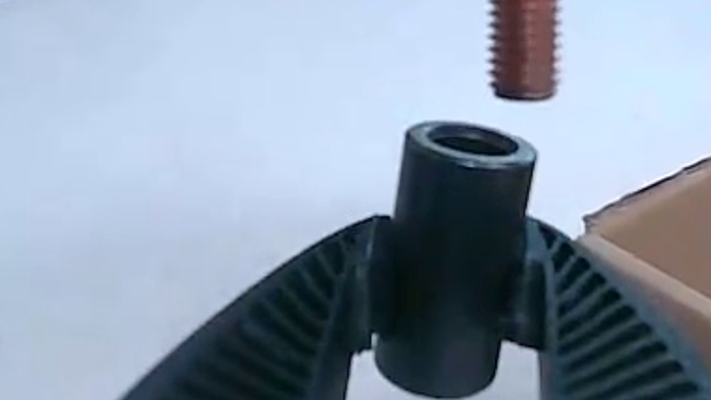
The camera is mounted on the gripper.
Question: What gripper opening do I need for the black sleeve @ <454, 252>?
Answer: Around 18 mm across.

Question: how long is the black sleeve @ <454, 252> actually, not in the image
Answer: It's 38 mm long.

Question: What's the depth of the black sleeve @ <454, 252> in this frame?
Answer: It's 112 mm away.

